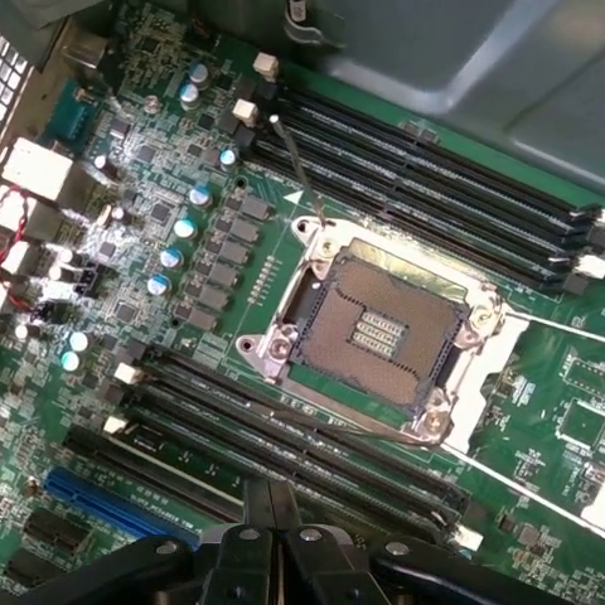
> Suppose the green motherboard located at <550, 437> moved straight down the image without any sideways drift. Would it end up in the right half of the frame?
Yes.
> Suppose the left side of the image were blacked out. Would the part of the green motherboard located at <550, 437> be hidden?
No.
